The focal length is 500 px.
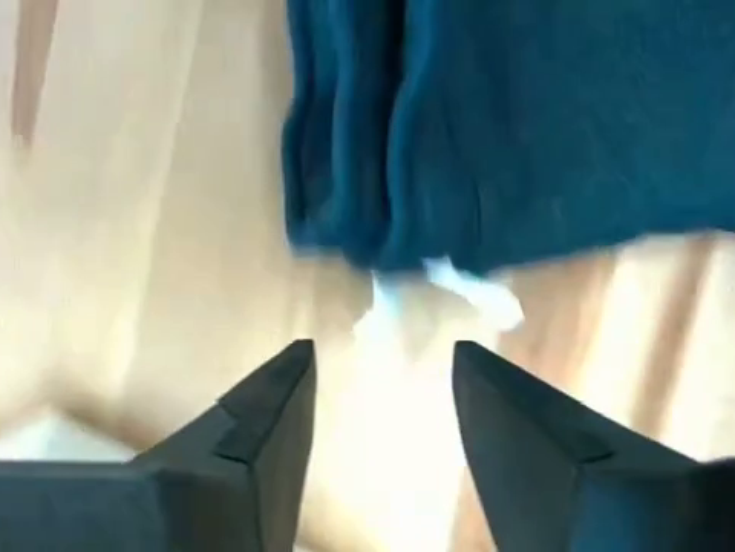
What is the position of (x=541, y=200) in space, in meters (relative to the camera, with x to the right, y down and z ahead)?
(0.067, -0.029, 0.195)

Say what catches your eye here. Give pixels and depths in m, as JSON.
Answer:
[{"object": "little white tag", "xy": [483, 299], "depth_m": 0.199}]

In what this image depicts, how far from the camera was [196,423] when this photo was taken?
66 millimetres

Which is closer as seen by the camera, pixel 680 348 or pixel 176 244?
pixel 176 244

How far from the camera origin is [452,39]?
0.176 metres

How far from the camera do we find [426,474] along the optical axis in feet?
0.664

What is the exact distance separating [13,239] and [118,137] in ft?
0.163

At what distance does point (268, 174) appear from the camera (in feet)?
0.578

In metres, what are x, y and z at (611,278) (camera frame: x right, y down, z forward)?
(0.101, 0.001, 0.210)

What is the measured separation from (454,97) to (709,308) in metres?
0.148

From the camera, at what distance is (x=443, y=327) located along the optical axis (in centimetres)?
19.7

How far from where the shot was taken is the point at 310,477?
19.2 cm

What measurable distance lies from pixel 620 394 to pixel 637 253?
6.1 cm

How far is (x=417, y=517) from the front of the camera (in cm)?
20.4

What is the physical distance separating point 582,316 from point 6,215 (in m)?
0.219

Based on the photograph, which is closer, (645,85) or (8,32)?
(8,32)

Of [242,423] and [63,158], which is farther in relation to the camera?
[63,158]

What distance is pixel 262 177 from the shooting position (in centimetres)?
17.6
